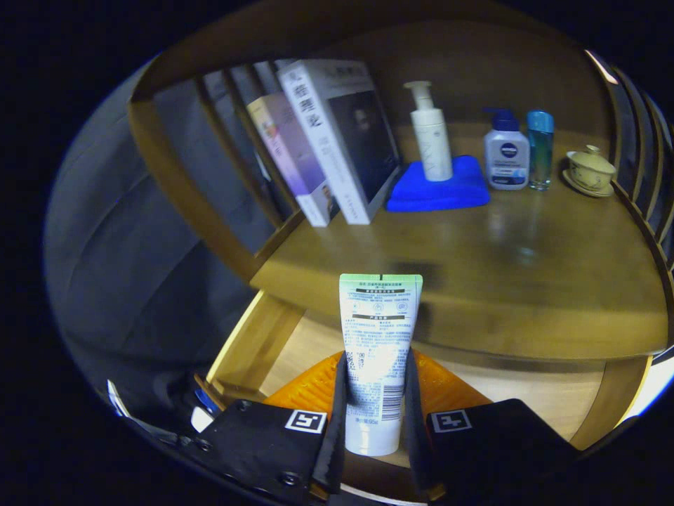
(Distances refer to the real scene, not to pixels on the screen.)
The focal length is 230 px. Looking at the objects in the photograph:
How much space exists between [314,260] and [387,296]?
0.19 meters

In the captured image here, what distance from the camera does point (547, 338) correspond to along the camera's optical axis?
0.11m

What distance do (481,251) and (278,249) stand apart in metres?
0.28

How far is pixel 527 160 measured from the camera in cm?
20.2

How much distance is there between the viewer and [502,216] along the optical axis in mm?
222

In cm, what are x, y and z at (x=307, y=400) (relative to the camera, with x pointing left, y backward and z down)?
(1.6, -7.7, 6.9)

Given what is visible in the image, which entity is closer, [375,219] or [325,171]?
[325,171]

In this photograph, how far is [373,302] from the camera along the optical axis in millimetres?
119

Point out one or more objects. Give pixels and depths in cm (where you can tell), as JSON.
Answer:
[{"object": "white plastic tube", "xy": [377, 351], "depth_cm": 11.4}, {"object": "glossy varnished wooden tabletop", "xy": [488, 281], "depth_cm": 17.4}, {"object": "folded blue cloth", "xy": [439, 186], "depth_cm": 27.7}, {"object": "open drawer", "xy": [523, 393], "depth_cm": 14.7}, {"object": "cream ceramic lidded cup", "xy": [590, 171]}]

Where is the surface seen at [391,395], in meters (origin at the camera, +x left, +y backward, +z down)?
(-0.027, -0.105, 0.093)

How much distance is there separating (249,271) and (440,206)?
11.27 inches

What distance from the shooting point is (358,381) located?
11.2cm

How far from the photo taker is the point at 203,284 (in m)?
0.79

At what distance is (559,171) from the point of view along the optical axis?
9.09 inches

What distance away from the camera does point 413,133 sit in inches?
13.82

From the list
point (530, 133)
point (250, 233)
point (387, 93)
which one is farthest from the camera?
point (250, 233)

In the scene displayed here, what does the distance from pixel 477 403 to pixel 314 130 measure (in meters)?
0.29
